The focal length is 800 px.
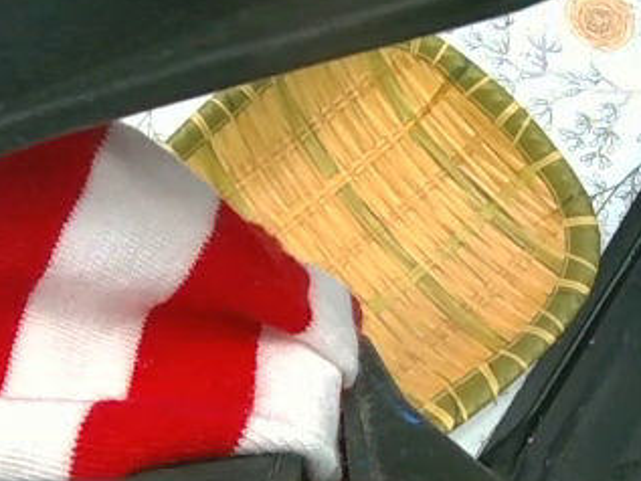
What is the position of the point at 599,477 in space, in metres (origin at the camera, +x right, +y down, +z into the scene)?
(0.121, 0.103, 0.338)

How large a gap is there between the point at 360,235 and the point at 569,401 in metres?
0.118

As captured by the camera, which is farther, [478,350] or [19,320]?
[478,350]

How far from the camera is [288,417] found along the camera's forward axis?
9.2 centimetres

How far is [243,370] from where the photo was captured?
95 millimetres

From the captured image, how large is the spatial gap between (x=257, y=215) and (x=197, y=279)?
0.245 metres

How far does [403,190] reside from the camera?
35.6cm

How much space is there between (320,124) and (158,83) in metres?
0.278

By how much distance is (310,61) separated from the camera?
0.074 metres

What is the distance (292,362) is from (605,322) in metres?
0.294

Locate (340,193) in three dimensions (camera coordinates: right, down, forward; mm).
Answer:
(9, -21, 351)

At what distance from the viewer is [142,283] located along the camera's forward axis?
0.092 meters

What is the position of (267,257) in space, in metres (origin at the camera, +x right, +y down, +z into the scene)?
(-0.006, 0.002, 0.098)

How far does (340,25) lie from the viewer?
0.236 feet

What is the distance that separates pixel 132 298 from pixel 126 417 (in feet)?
0.046

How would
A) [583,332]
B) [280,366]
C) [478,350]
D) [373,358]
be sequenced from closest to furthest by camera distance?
[280,366]
[373,358]
[478,350]
[583,332]

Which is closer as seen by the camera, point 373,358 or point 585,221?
point 373,358

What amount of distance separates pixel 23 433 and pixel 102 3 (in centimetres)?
4.3

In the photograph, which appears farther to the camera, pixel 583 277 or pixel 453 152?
pixel 453 152

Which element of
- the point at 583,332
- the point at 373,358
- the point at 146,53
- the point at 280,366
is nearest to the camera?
the point at 146,53

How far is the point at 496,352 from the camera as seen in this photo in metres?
0.317

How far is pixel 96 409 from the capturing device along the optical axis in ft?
0.280

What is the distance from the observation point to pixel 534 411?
13.51 inches
